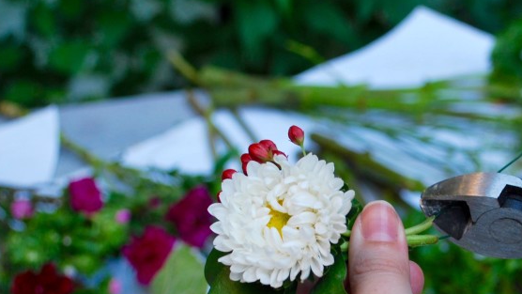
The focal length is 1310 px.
(1) Does the white chrysanthemum flower at (281, 221) lie beyond 0.6 meters of the camera? (Y/N)
Solution: N
(2) Depth ordering question: point (464, 226) in front of point (145, 256) relative to the camera? (Y/N)
Solution: Y
(3) If I'm looking through this camera, how far away is point (417, 102) in m? Number only.
Solution: 0.81
